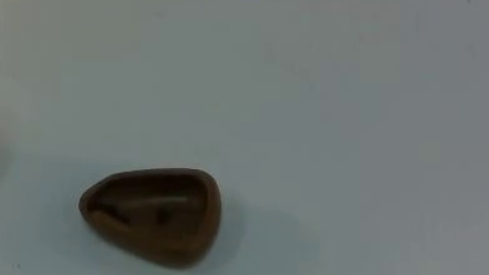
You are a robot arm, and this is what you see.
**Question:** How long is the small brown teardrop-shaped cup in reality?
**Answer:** about 9.0 cm

